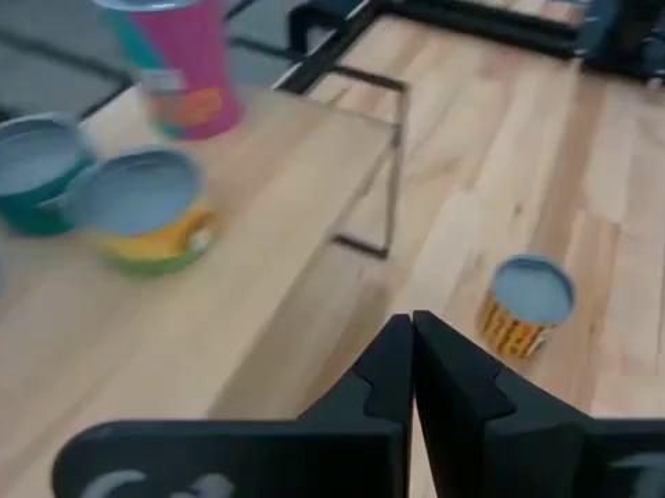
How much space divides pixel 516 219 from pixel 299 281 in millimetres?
294

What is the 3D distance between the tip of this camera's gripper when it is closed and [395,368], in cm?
3.5

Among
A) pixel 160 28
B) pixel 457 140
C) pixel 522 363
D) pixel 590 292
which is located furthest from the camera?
pixel 457 140

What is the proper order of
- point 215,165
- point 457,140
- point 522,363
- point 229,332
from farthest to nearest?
point 457,140 > point 522,363 > point 215,165 > point 229,332

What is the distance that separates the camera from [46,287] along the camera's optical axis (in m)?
0.23

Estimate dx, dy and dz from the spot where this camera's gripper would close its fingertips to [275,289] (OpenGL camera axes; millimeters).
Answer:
(-47, 0, -120)

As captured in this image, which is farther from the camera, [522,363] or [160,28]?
[522,363]

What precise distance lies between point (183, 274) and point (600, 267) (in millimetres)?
371

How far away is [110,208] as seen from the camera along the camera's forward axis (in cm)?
23.1

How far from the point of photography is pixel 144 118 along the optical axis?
31.6 cm

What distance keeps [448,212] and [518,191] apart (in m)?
0.09

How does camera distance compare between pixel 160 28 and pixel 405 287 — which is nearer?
pixel 160 28

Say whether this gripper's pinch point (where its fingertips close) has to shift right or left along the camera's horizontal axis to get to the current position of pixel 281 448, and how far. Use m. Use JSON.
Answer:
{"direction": "left", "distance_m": 0.023}

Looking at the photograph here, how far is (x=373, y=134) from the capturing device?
301 millimetres

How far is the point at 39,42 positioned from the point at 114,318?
2606 mm

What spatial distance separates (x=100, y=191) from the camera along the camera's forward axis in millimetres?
235

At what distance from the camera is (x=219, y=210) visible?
10.32 inches

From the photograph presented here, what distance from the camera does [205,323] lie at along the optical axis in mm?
218

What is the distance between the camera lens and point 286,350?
36.5 centimetres

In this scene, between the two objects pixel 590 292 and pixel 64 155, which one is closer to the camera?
pixel 64 155

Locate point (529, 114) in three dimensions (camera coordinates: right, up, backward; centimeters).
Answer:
(25.1, 17.2, -55.3)

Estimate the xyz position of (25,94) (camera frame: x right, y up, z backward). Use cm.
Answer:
(-128.2, 64.7, -198.0)

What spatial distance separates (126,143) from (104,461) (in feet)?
0.98

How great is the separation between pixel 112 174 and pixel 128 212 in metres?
0.03

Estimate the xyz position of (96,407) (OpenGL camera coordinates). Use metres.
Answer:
(-0.098, -0.067, -0.194)

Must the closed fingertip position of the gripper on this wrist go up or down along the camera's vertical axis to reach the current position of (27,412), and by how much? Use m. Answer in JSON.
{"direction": "down", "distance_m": 0.048}

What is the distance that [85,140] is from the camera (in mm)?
254
